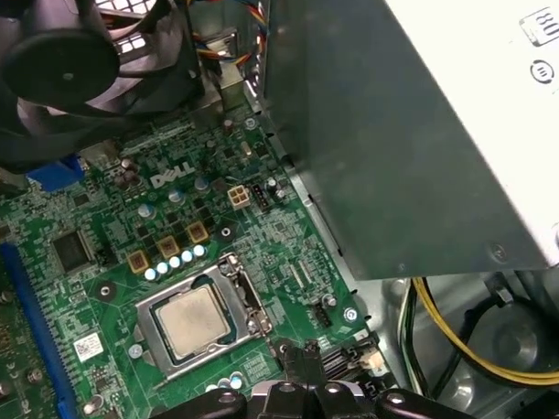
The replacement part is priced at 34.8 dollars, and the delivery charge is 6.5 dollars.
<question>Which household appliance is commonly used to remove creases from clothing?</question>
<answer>An iron</answer>
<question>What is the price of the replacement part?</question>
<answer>The replacement part is priced at 34.8 dollars.</answer>
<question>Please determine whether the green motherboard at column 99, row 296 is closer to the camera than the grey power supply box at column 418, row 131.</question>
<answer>Nope</answer>
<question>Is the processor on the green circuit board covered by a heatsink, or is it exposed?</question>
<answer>Exposed</answer>
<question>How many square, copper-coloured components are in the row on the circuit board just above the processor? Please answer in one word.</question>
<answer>Three</answer>
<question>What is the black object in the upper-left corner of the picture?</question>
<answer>A cooling fan</answer>
